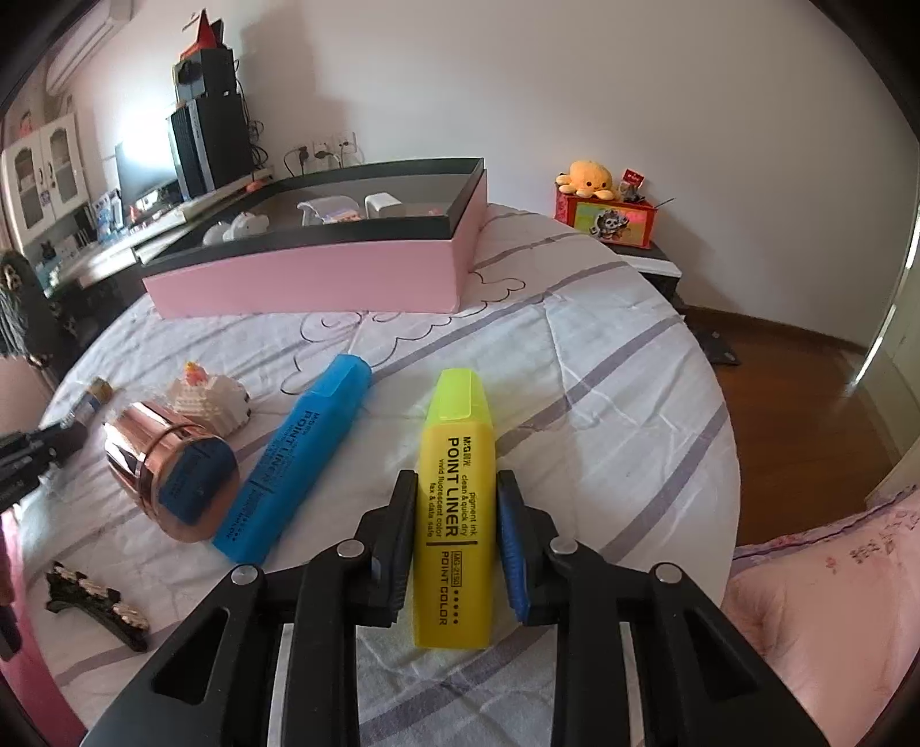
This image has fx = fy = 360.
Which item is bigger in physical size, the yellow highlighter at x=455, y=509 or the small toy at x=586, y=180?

small toy

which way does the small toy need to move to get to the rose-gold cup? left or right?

left

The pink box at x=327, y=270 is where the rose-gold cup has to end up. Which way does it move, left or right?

right

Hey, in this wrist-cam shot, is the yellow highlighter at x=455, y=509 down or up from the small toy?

down

